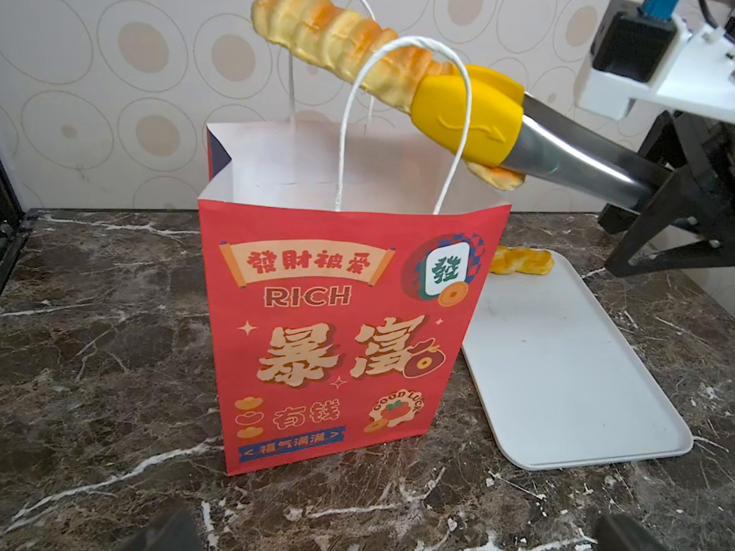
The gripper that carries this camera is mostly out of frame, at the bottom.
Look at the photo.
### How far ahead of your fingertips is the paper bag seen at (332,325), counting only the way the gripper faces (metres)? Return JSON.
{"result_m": 0.212}

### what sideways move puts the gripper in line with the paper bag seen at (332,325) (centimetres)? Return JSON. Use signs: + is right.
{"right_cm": -4.8}

